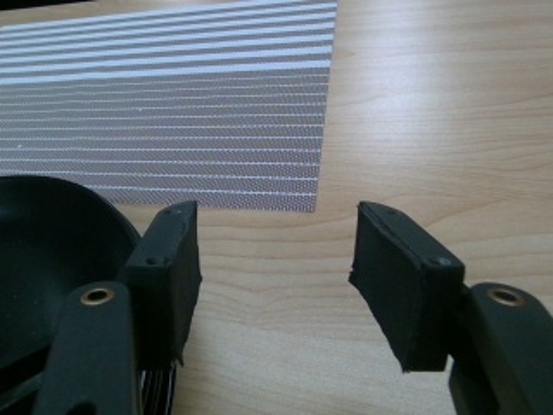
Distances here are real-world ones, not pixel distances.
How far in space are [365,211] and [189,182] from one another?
0.159m

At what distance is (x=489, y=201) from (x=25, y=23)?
1.902 feet

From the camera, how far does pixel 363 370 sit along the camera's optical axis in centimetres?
15.6

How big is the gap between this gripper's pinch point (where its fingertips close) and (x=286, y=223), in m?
0.097

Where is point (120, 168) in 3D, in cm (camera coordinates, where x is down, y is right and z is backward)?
(-2.7, -11.0, -25.7)

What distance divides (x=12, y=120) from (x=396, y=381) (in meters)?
0.361

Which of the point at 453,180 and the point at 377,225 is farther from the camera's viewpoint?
the point at 453,180

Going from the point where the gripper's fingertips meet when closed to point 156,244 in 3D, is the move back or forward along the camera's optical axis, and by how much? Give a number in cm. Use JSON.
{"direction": "back", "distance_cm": 3.3}

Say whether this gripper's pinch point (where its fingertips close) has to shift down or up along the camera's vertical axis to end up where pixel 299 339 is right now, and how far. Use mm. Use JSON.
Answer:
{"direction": "down", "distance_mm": 52}

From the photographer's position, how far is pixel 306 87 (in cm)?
29.3

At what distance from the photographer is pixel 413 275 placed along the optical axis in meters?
0.077

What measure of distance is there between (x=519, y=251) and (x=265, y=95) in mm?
195

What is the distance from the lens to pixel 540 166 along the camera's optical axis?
0.705ft

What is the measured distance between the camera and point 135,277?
0.236 ft

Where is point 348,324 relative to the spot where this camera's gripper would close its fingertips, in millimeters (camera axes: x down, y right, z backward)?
(45, 32, -57)

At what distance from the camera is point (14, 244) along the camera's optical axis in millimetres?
193

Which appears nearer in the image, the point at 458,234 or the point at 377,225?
the point at 377,225

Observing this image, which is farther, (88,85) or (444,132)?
(88,85)

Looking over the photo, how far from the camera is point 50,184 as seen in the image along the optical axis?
19.0 cm

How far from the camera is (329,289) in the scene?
0.182 meters

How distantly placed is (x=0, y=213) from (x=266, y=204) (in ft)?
0.492

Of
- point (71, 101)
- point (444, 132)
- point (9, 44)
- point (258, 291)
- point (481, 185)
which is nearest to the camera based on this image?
point (258, 291)

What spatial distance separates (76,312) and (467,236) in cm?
18.2

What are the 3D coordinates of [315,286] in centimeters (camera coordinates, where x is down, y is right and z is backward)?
(3.8, 1.8, -18.3)

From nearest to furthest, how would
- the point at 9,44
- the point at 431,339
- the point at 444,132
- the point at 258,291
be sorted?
the point at 431,339
the point at 258,291
the point at 444,132
the point at 9,44

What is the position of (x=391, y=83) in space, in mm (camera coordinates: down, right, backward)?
(-91, 84, -283)

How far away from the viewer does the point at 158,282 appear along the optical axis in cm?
7.2
